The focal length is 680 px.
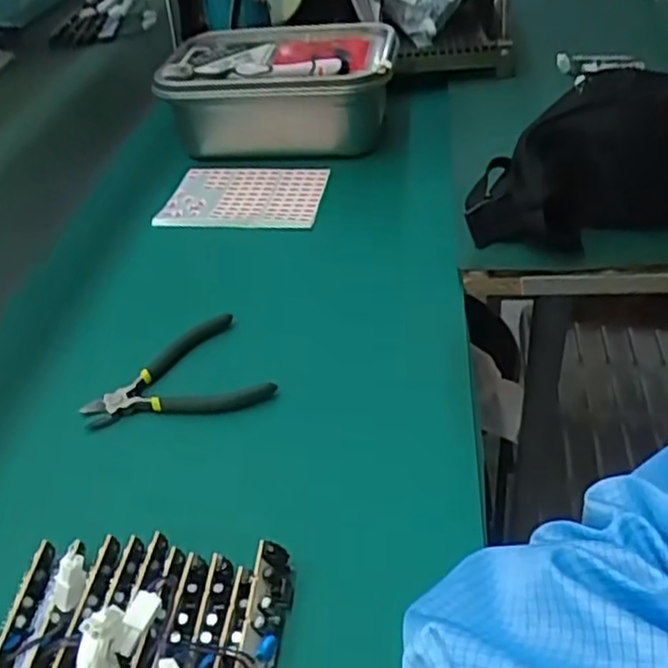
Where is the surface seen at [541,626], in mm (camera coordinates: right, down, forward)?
(84, 119, 275)

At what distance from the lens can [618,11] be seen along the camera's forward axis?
900 millimetres

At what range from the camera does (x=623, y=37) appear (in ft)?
3.014

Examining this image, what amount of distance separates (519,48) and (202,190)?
42.7 centimetres

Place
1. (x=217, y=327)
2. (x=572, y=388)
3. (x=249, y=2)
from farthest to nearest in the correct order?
(x=572, y=388) > (x=249, y=2) > (x=217, y=327)

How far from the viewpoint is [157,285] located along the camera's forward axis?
65.4 centimetres

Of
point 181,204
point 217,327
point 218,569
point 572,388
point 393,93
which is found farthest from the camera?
point 572,388

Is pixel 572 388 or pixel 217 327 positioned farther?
pixel 572 388

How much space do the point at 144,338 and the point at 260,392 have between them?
301 mm

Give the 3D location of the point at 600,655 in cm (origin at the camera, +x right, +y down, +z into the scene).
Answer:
(9.9, 11.9, 25.1)

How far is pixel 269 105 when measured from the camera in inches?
25.59

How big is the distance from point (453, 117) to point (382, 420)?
14.32 inches

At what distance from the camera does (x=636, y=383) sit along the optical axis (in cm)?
117.4

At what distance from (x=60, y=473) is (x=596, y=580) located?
0.681m

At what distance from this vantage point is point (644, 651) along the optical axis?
242 mm

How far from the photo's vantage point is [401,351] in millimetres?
719

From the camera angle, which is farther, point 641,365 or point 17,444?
point 641,365

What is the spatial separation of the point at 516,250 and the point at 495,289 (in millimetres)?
43

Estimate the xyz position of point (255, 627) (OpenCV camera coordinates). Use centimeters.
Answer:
(-3.6, 13.6, 31.6)

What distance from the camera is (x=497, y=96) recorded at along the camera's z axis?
0.821 meters

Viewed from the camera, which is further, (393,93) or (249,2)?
(249,2)

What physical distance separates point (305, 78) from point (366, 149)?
0.115 metres

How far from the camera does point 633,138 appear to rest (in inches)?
19.12
